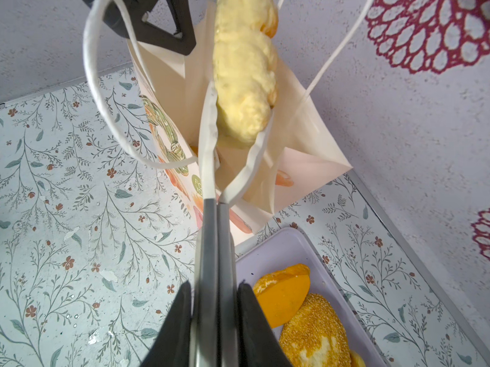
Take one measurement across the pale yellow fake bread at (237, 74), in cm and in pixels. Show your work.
Physical size ≈ 4.2 cm
Edge pixels: (212, 74), (275, 74)
Size in the image = 275 - 212 = 63 px
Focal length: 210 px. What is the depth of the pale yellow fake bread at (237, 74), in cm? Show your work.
Distance from the camera = focal length × physical size / size in the image = 210 × 4.2 / 63 = 14.0 cm
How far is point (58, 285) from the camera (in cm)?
33.8
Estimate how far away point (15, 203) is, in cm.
37.3
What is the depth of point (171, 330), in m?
0.066
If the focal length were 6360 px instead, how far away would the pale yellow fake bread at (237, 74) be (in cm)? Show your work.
Distance from the camera = focal length × physical size / size in the image = 6360 × 4.2 / 63 = 424.0 cm
